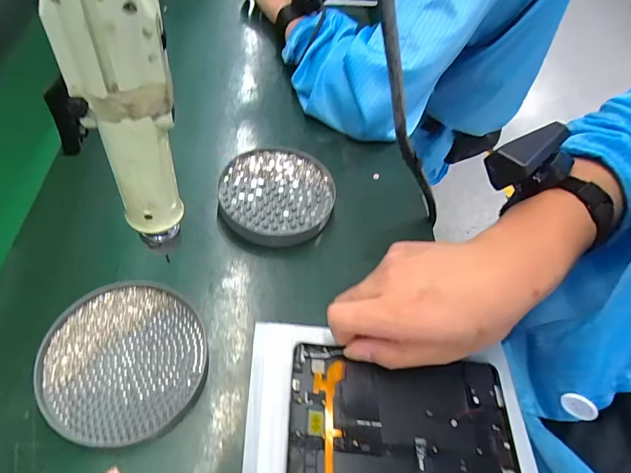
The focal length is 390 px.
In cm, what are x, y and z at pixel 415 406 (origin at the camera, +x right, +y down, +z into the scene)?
(7.0, 12.1, 28.2)

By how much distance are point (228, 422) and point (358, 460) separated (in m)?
0.09

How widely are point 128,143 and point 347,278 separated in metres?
0.23

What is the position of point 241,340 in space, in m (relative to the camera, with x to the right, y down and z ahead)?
(-0.059, 0.082, 0.302)

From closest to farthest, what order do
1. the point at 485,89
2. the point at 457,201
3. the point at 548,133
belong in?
the point at 548,133 → the point at 485,89 → the point at 457,201

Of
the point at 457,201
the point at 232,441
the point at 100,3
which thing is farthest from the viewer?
the point at 457,201

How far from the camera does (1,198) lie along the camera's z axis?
1.174 feet

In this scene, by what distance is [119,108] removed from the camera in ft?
0.54

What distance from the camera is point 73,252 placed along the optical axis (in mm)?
379

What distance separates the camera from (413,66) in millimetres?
410

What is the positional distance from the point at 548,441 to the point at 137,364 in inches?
11.80

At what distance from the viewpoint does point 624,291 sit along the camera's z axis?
241 millimetres

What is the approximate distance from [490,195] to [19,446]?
1364 mm

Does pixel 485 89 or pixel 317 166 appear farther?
pixel 485 89

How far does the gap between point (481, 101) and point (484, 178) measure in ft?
2.22

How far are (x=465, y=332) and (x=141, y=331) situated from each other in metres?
0.23

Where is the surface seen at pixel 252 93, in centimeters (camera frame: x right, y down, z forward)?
(-8.3, -18.9, 50.5)

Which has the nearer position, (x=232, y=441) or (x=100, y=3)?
(x=100, y=3)

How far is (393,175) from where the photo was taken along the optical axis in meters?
0.44

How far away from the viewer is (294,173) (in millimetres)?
402

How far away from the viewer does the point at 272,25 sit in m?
0.63

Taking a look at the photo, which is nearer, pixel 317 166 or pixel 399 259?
pixel 399 259

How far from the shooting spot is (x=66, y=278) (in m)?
0.38
